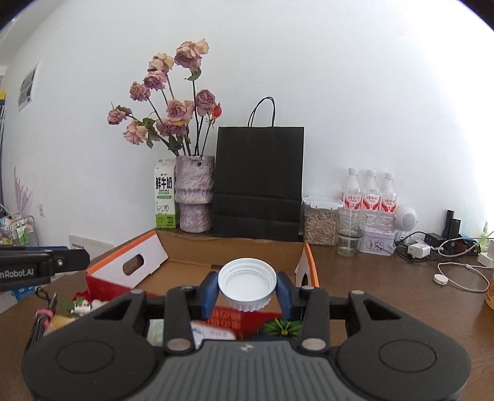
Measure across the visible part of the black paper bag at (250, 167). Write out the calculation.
Physical span ≈ 24.4 cm
Edge pixels: (215, 165), (302, 170)
Apparent span = √((302 - 215)² + (170 - 165)²) = 87 px
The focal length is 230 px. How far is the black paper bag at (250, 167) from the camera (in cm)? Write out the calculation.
Distance = focal length × physical span / apparent span = 230 × 24.4 / 87 = 64.5 cm
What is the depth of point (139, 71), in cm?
72.7
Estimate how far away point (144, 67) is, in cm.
71.8
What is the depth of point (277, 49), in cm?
60.2
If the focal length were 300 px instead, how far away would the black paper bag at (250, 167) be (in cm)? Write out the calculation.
Distance = focal length × physical span / apparent span = 300 × 24.4 / 87 = 84.1 cm
